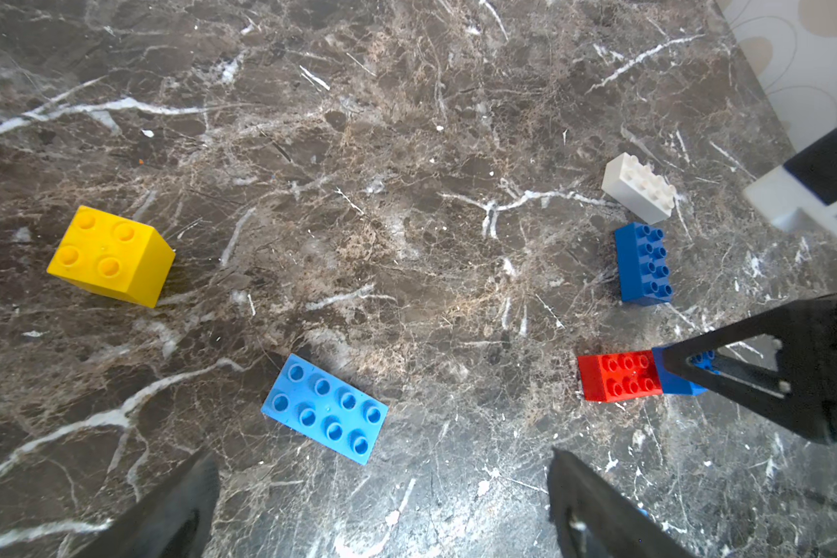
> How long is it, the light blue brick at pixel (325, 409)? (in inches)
2.5 inches.
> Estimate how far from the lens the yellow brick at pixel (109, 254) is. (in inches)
5.9 inches.
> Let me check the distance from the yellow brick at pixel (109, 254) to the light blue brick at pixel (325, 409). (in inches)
4.9 inches.
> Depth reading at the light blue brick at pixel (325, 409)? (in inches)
7.1 inches.
